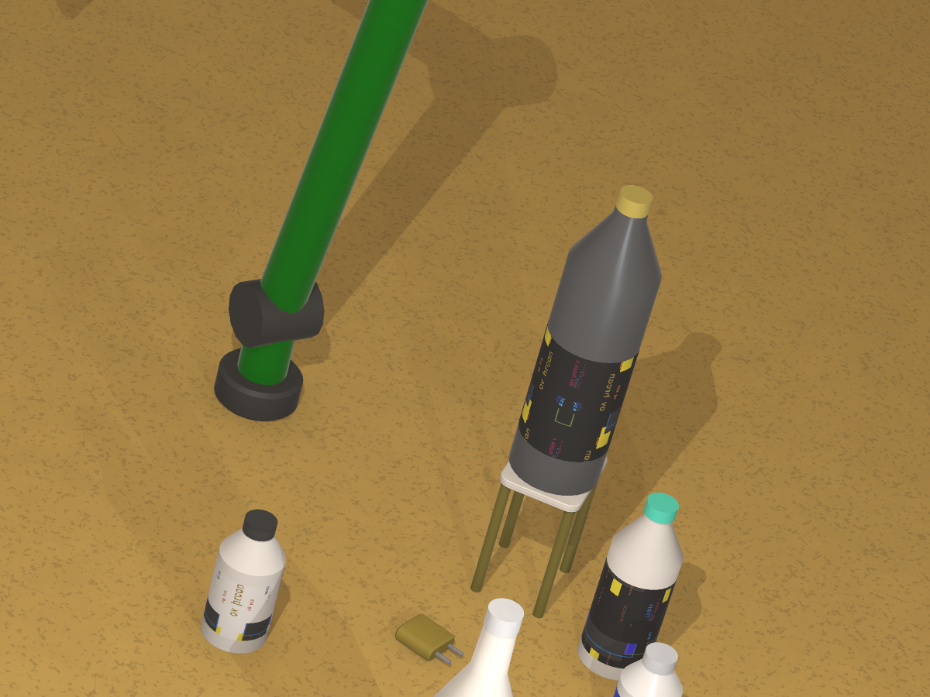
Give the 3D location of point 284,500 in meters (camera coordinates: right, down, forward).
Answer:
(-0.175, 0.148, 3.415)

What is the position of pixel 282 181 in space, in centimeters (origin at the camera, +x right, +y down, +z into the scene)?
(-20.2, -18.5, 388.9)

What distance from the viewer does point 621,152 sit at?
4111mm

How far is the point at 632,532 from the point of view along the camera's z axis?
3239 millimetres

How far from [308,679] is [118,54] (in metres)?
1.077

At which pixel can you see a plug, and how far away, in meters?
[426,638], 3.265 meters

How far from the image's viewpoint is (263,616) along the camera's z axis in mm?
3196

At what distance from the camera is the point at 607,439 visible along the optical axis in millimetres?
3270

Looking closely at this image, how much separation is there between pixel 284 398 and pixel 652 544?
0.464m

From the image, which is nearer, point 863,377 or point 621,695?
point 621,695

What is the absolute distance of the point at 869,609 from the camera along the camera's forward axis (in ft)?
11.439

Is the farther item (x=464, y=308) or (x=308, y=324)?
(x=464, y=308)

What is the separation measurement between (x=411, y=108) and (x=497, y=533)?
0.888 meters

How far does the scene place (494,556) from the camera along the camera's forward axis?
3.418 m

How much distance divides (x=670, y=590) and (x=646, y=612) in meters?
0.031

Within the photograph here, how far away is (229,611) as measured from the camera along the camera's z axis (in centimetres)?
318.5

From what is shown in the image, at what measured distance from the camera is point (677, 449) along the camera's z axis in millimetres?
3638

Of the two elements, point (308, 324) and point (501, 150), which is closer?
point (308, 324)
